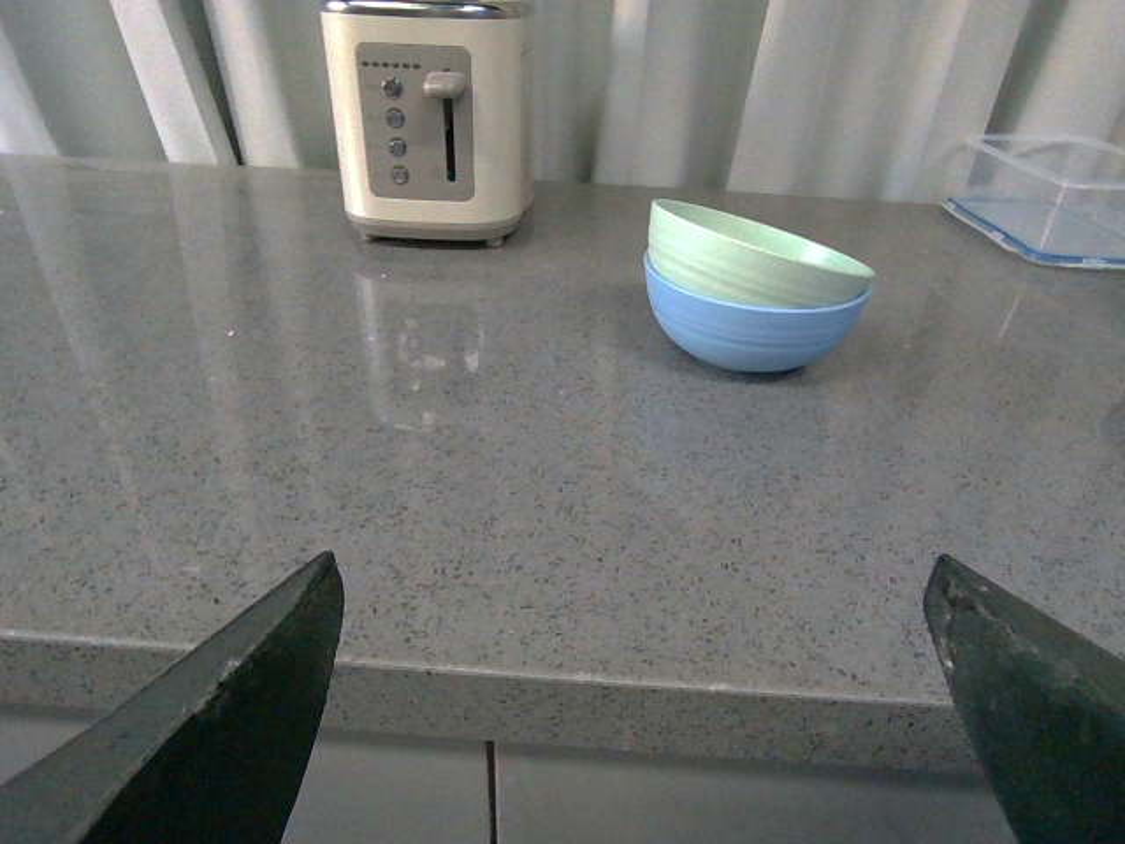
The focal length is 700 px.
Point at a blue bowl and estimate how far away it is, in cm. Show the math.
Position in the image: (754, 327)
Opposite edges: (652, 308), (846, 335)
Size in the image = sqrt((846 - 652)**2 + (335 - 308)**2) = 196 px
Actual size ~ 11.1 cm
Depth = focal length * actual size / size in the image = 700 * 11.1 / 196 = 39.6 cm
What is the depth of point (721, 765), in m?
0.253
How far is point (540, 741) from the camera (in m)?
0.251
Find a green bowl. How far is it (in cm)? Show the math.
Position in the image: (754, 259)
Opposite edges: (649, 234), (856, 296)
Size in the image = sqrt((856 - 649)**2 + (296 - 234)**2) = 216 px
Actual size ~ 12.1 cm
Depth = focal length * actual size / size in the image = 700 * 12.1 / 216 = 39.2 cm
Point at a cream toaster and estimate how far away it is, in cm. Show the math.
Position in the image: (426, 118)
Opposite edges: (334, 122), (529, 122)
Size in the image = 529 - 334 = 195 px
Actual size ~ 15.0 cm
Depth = focal length * actual size / size in the image = 700 * 15.0 / 195 = 53.8 cm
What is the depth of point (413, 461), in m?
0.335
